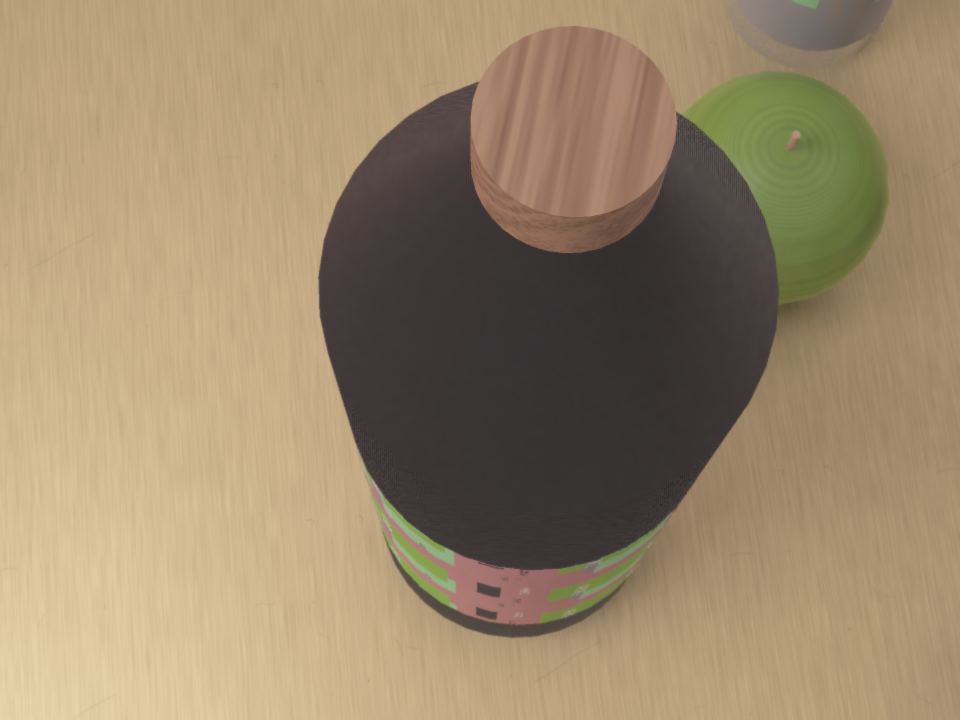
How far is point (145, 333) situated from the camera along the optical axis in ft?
1.827

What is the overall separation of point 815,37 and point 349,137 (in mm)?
161

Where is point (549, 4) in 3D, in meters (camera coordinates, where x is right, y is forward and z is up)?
(0.025, 0.589, 0.126)

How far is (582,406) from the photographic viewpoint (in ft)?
0.938

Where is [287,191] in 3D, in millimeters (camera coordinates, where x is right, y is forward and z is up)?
(-66, 570, 58)

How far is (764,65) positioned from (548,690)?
0.229 m

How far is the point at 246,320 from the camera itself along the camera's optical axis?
21.98 inches

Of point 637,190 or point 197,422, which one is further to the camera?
point 197,422

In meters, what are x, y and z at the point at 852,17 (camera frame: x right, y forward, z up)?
(0.122, 0.547, 0.112)

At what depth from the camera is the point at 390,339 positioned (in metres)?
0.295

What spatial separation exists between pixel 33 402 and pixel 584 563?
0.242 m

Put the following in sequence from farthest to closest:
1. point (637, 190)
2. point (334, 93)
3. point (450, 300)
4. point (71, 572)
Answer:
1. point (334, 93)
2. point (71, 572)
3. point (450, 300)
4. point (637, 190)

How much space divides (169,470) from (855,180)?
0.237m

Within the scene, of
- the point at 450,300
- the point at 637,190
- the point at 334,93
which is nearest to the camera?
the point at 637,190

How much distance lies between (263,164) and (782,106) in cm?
17.9

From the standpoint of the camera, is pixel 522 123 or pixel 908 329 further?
pixel 908 329

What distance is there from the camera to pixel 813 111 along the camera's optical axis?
1.664ft

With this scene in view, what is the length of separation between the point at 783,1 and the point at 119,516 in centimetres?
27.4

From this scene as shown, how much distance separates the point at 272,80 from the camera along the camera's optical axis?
58.1cm

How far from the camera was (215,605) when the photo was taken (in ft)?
1.750

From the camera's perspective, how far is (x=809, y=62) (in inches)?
22.76

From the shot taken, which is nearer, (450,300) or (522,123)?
(522,123)

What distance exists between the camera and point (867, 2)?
0.539m
